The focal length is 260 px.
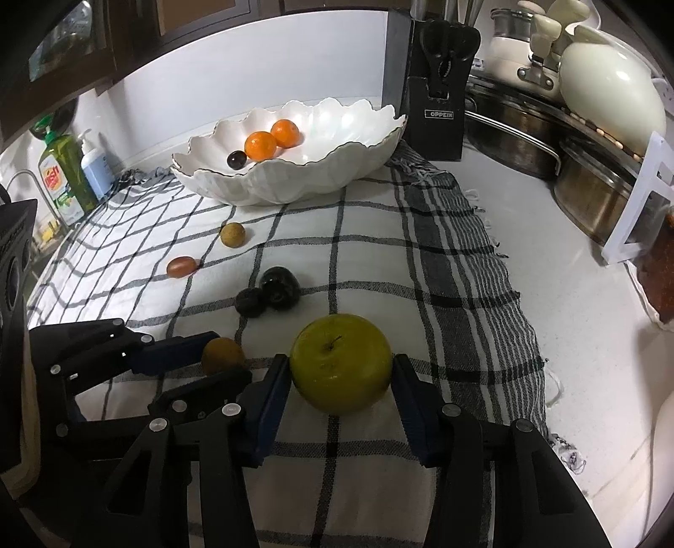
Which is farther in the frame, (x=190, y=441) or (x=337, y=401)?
(x=337, y=401)

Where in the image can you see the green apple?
[341,362]

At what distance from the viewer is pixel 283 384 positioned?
103 millimetres

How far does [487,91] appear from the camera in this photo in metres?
0.258

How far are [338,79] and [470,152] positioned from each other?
26.5 cm

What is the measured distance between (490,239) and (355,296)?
13.2 centimetres

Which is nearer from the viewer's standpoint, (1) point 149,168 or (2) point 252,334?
(2) point 252,334

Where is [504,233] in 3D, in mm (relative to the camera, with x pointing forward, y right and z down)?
(210, 156, -55)

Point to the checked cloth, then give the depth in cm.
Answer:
(371, 261), 19.2 cm

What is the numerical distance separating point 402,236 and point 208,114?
448 millimetres

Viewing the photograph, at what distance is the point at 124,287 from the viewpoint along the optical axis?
7.83 inches

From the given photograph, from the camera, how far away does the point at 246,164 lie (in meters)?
0.319

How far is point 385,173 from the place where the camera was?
28.1 centimetres

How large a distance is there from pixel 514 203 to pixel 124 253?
47.7 centimetres

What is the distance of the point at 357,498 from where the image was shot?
9.6 cm

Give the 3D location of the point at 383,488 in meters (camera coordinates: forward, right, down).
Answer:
(0.098, 0.021, 0.096)

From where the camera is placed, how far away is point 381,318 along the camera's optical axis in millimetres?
161

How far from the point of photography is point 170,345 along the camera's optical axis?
12.0 centimetres

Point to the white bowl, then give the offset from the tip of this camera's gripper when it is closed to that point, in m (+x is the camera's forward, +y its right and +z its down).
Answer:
(291, 177), offset (0.060, -0.040, -0.125)

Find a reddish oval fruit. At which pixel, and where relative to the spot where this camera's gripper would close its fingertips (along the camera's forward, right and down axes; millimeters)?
(181,266), offset (65, -139, -57)

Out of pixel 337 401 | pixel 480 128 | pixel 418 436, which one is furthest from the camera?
pixel 480 128

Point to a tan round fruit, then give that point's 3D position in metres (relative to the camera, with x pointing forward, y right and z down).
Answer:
(233, 234), at (0.206, -0.092, -0.048)
